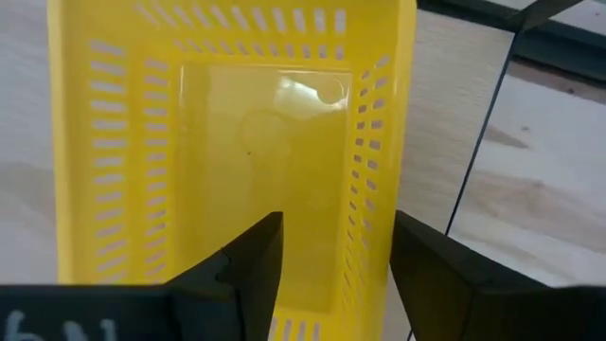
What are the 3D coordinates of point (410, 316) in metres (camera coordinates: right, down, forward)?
(0.029, 0.041, 0.086)

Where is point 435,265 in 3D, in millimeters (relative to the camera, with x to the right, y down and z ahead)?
(30, 22, 72)

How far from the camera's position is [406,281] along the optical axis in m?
0.09

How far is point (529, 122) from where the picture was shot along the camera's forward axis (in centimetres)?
18.6

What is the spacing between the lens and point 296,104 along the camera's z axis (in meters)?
0.16

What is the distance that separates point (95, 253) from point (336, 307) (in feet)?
0.40

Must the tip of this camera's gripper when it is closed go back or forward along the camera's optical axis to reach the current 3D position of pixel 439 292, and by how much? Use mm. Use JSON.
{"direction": "back", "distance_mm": 39}

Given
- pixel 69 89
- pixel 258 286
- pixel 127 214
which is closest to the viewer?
pixel 258 286

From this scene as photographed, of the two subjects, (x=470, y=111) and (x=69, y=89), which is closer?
(x=69, y=89)

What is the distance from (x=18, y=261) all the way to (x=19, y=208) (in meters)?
0.04

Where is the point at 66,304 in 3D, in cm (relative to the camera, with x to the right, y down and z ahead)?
(-2.7, 1.5, 3.3)

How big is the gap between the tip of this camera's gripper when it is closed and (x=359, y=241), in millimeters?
32

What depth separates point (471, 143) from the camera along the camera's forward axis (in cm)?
19.1

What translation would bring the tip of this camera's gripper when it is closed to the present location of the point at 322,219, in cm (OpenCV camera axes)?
(-0.2, 0.8, 6.0)

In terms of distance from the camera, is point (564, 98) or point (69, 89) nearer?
point (69, 89)

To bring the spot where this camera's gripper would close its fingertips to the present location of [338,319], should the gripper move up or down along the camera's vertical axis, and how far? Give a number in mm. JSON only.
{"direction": "down", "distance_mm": 64}

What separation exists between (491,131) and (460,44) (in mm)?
57

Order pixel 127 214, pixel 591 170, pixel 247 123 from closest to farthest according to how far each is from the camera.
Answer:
1. pixel 127 214
2. pixel 247 123
3. pixel 591 170

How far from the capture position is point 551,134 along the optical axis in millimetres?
186

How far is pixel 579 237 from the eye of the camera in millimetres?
195

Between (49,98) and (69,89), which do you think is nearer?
(69,89)

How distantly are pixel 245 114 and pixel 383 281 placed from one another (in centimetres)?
11.0

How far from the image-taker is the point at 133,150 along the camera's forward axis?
5.62 inches

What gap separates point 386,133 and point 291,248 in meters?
0.10

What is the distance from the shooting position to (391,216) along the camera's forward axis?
0.10 metres

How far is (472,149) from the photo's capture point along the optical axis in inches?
7.55

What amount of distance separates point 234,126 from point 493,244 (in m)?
0.18
